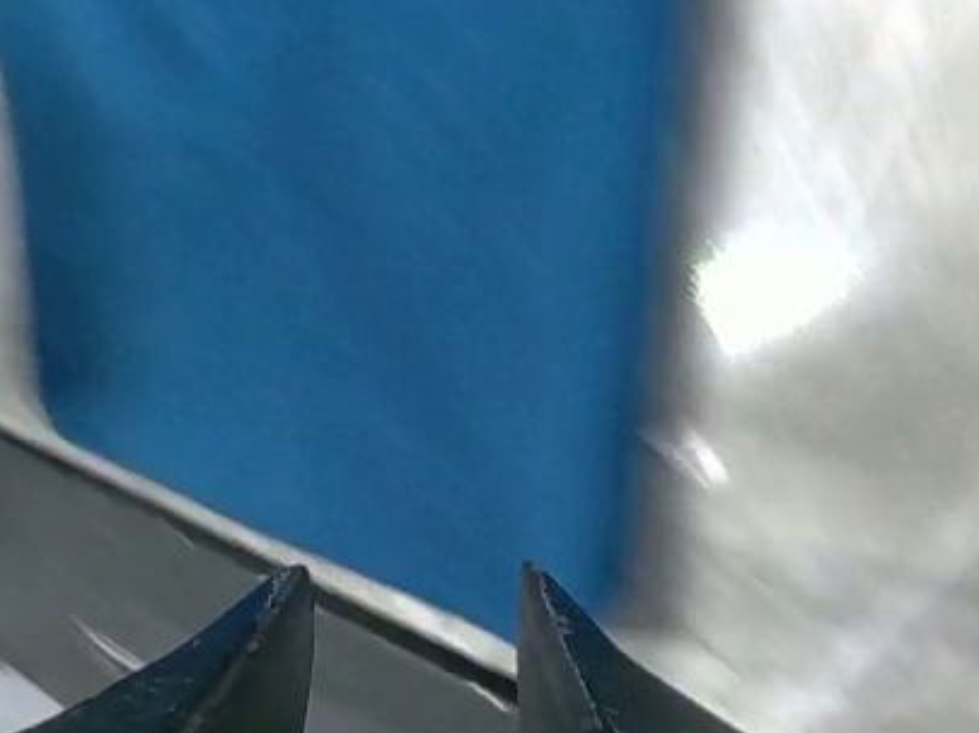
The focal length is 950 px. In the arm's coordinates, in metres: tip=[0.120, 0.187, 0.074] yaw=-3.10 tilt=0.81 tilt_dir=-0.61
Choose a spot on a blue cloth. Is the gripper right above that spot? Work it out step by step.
Blue cloth: at (342, 141)
Spot straight below the gripper: (617, 468)
Offset right in the image ≈ -0.073 m
Offset up in the image ≈ 0.059 m
Image right, in the arm's axes = (cos(yaw), sin(yaw)) = (cos(-3.10), sin(-3.10)) = (-0.999, -0.042)
Image up, in the arm's axes = (-sin(yaw), cos(yaw)) = (0.042, -0.999)
Move = offset right × image right + offset up × image up = -0.073 × (-0.999, -0.042) + 0.059 × (0.042, -0.999) = (0.075, -0.056) m
Goal = tip + move = (0.120, 0.187) + (0.075, -0.056) = (0.195, 0.131) m
Length of the move = √(0.075² + (-0.056)²) = 0.094 m
Lined up (within 0.02 m)? 0.094 ≥ 0.02, so no
